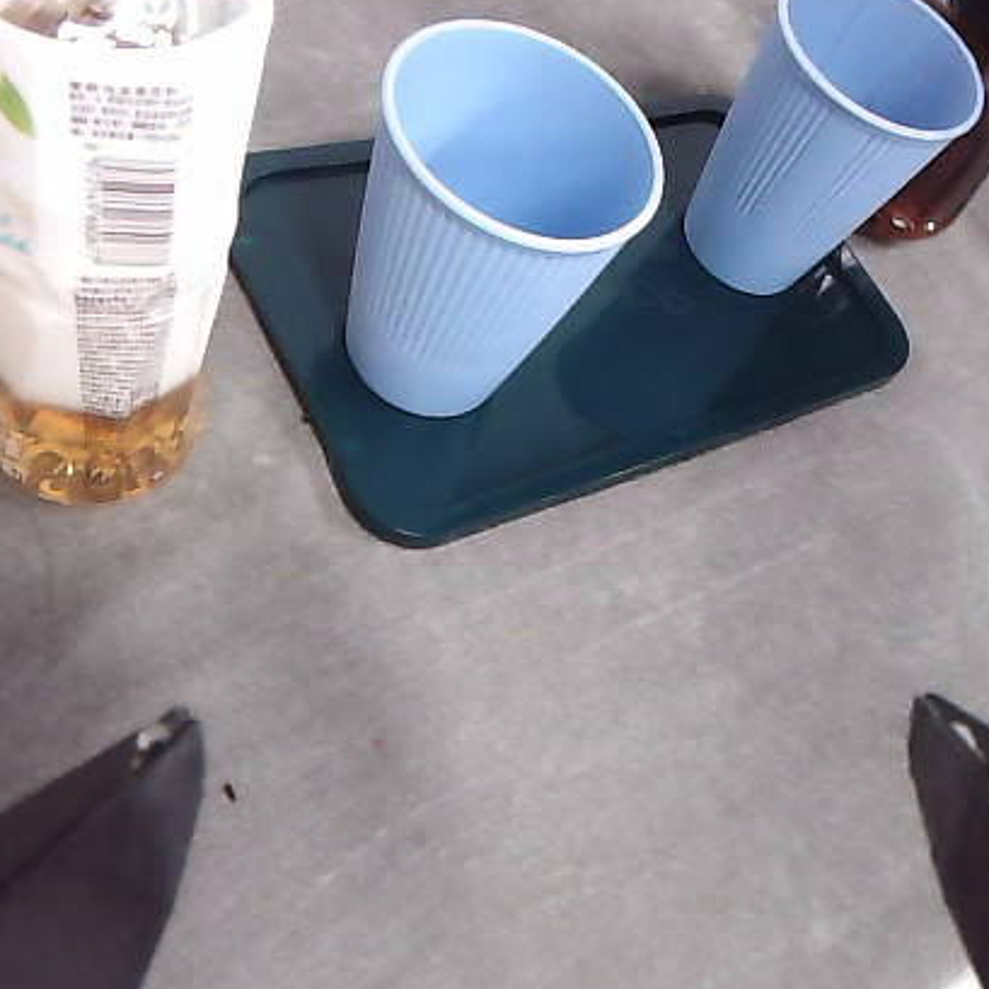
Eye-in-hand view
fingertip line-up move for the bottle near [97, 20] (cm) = left by 8, up by 8
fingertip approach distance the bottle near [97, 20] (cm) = 10
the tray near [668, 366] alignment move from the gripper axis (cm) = right by 4, down by 4
